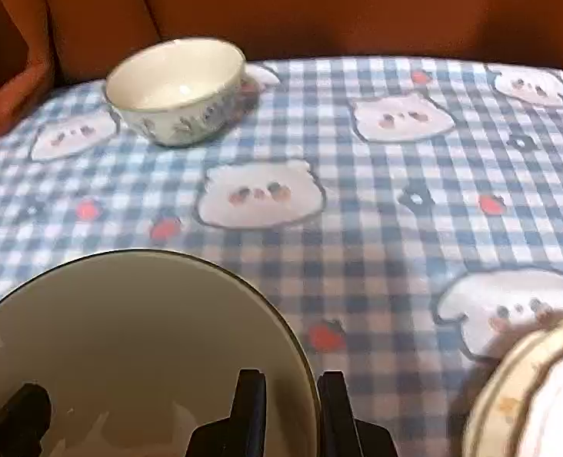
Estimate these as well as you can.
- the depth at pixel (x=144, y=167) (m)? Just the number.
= 0.415
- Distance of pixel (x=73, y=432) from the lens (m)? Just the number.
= 0.132
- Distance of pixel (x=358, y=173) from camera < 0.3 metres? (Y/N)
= N
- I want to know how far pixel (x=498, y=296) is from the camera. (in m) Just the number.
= 0.303
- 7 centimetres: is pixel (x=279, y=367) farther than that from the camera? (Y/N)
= Y
